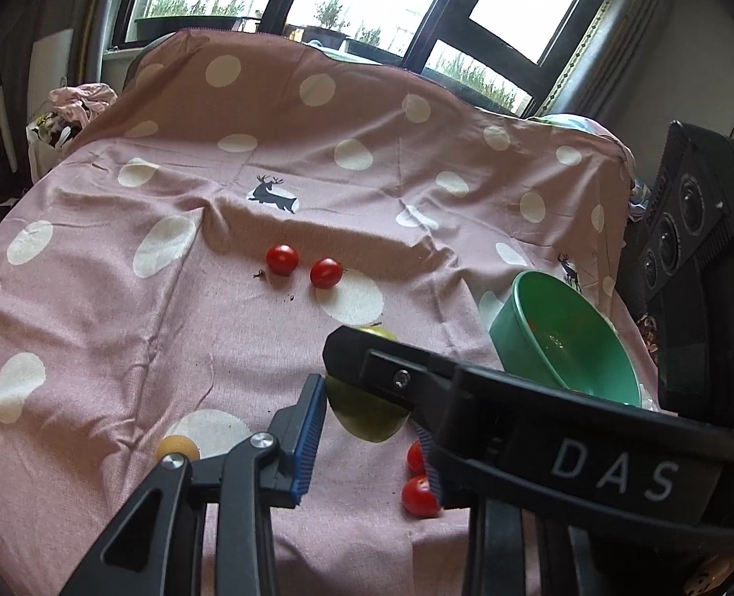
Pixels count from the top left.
Prompt: Need the closer of the bowl located at (516,325) and pixel (387,46) to the camera.
Response: The bowl located at (516,325).

Prompt: Need the closer of pixel (480,141) and pixel (216,124) to the camera.
Response: Pixel (216,124).

Prompt: Need the closer of pixel (136,174) and pixel (544,98) to the camera.
Response: Pixel (136,174).

Prompt: Need the closer of pixel (327,201) and pixel (603,201) to the camera.
Response: Pixel (327,201).

Prompt: So how far is the bowl located at (516,325) from pixel (136,174)? No need to be exact.
Response: 464 mm.

Prompt: Estimate the real-world distance between pixel (480,141) and pixel (387,46). No need to be exact.
Response: 792 mm.

